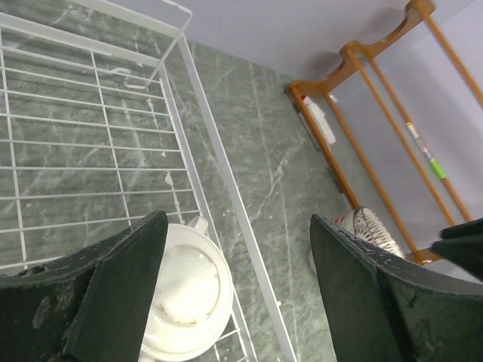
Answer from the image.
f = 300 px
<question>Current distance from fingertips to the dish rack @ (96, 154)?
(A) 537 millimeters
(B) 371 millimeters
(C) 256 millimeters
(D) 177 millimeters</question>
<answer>(C)</answer>
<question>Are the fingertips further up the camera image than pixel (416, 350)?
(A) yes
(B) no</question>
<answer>(A)</answer>
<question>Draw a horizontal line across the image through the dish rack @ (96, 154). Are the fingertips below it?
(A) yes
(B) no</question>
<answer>(A)</answer>
